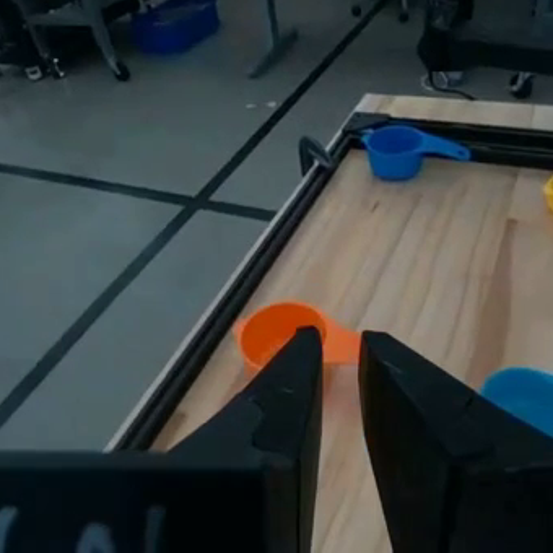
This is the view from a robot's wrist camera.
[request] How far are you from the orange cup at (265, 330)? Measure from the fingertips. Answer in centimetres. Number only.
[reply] 40.6
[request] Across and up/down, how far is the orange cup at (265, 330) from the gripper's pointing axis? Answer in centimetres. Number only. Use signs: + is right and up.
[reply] (-4.4, -17.9)
